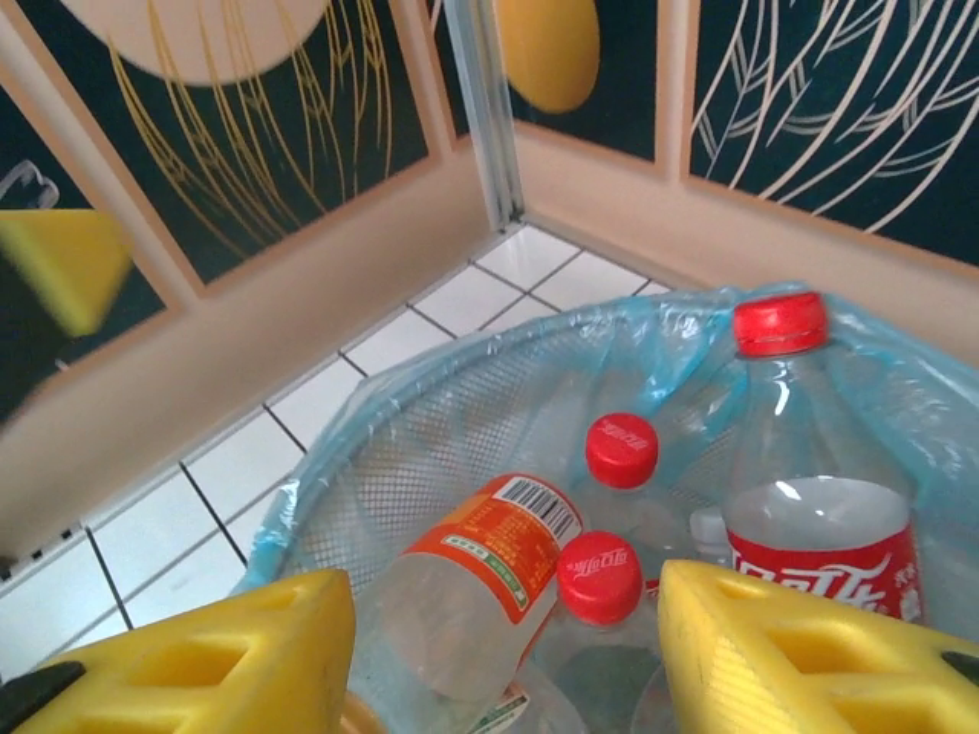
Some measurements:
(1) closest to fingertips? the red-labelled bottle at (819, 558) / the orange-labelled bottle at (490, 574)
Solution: orange-labelled bottle
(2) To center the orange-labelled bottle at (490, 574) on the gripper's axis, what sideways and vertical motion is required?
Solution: left 0.2 cm, then down 8.0 cm
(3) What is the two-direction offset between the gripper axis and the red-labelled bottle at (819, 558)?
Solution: right 10.6 cm, then down 7.1 cm
